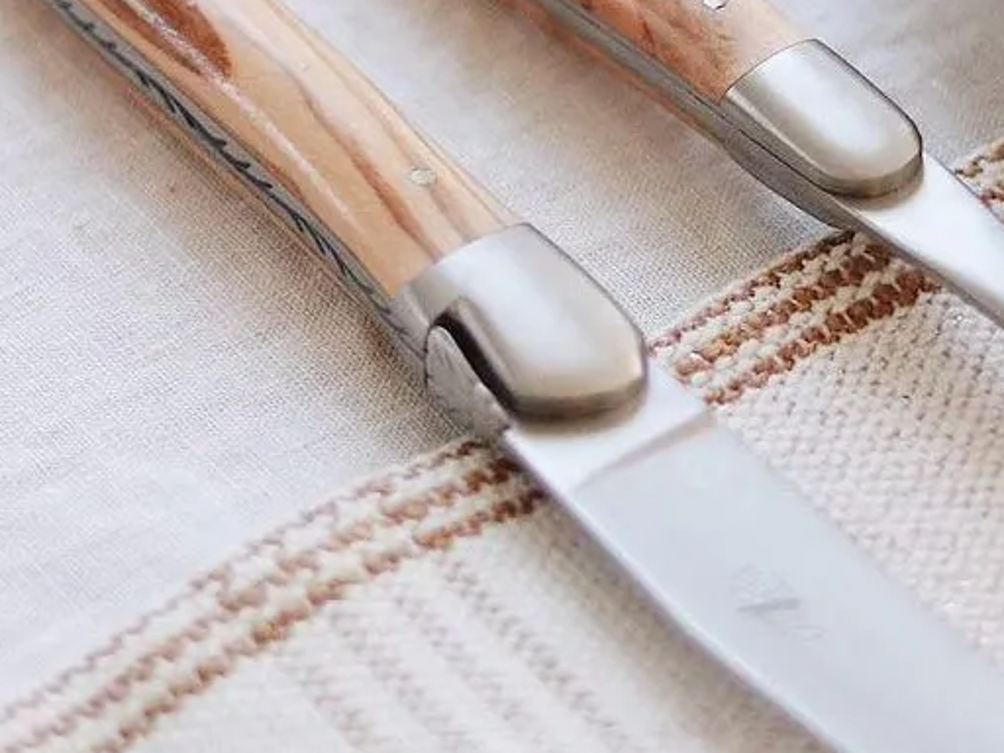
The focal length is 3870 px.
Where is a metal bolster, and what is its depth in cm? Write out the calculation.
Location: (518, 336)
Opposite edges: (397, 297), (644, 373)
Size in the image = √((644 - 397)² + (373 - 297)²) = 258 px
Physical size ≈ 2.6 cm
Depth = focal length × physical size / size in the image = 3870 × 2.6 / 258 = 39.0 cm
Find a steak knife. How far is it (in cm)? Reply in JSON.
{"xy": [624, 430], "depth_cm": 38.7}
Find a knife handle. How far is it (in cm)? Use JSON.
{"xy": [242, 71], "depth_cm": 41.6}
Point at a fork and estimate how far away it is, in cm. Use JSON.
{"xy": [867, 165], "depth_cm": 40.5}
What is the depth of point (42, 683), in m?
0.385
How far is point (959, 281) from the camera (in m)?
0.401
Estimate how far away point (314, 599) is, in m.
0.387
